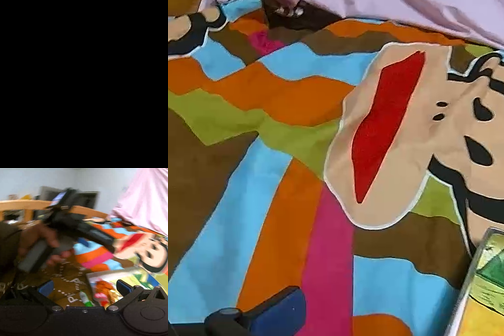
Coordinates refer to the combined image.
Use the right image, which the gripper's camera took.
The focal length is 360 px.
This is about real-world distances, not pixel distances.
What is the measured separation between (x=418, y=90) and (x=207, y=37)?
1.095 ft

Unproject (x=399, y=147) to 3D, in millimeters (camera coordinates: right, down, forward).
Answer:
(64, -21, 366)

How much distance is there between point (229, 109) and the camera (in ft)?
1.118

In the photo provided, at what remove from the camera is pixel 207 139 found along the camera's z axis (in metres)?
0.285

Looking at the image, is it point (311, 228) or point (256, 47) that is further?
point (256, 47)

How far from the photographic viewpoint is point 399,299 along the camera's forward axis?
0.249m

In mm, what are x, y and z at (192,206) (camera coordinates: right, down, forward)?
(-95, 22, 221)

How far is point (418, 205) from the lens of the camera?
0.336 metres

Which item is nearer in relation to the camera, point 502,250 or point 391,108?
point 502,250

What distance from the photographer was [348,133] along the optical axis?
0.348 meters

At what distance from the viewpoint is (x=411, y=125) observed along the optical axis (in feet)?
1.271

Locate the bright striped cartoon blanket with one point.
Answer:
(263, 138)

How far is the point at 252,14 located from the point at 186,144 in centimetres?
43.2

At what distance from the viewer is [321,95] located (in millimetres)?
394

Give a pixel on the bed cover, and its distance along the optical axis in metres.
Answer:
(234, 167), 0.271 metres

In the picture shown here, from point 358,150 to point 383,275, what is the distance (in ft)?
0.431

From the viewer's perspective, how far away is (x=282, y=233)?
265 mm

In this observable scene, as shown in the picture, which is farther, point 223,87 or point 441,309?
point 223,87

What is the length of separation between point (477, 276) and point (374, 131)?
17.6 centimetres
